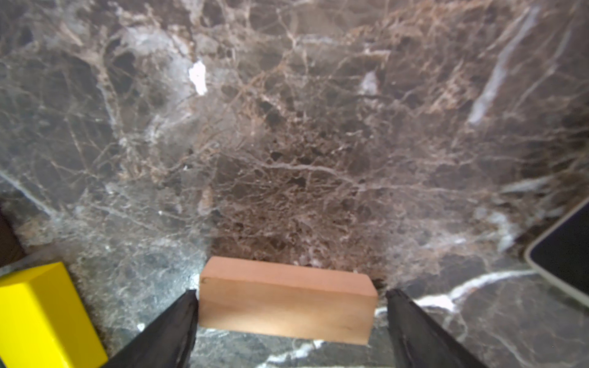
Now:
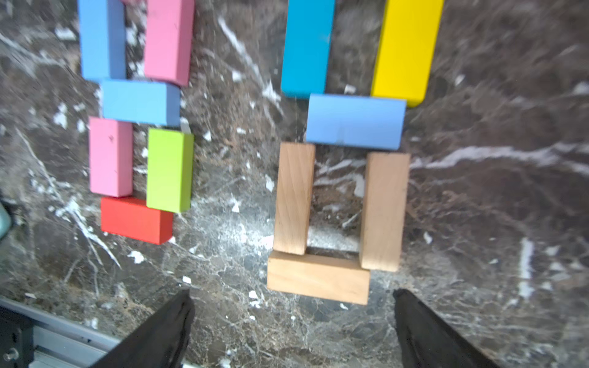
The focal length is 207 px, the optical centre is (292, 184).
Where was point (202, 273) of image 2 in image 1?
out of view
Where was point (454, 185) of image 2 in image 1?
out of view
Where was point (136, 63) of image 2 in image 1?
out of view
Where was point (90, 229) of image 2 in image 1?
out of view
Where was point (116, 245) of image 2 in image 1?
out of view
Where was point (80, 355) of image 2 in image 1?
out of view
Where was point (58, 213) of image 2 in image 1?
out of view
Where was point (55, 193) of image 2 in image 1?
out of view
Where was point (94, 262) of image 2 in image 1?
out of view
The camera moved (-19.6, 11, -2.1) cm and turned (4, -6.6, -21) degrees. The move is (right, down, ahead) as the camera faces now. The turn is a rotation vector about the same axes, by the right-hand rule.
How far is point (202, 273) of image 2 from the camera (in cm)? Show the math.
Match in image 1: out of view, so can't triangulate
Estimated depth ≈ 18.7 cm
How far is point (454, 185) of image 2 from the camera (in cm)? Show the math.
Match in image 1: out of view, so can't triangulate
Estimated depth ≈ 14.1 cm
